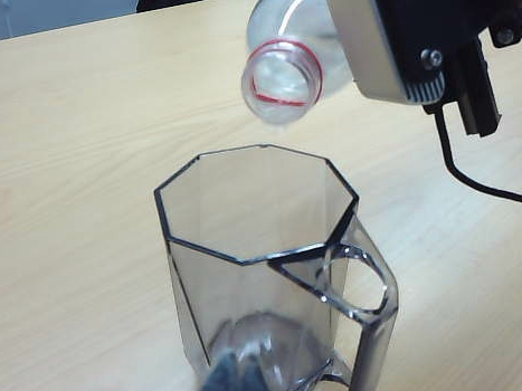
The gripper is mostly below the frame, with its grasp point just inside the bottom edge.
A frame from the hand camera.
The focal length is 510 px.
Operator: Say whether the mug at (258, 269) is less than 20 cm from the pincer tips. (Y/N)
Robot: Y
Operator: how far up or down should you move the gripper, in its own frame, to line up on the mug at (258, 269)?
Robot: 3.4 cm down
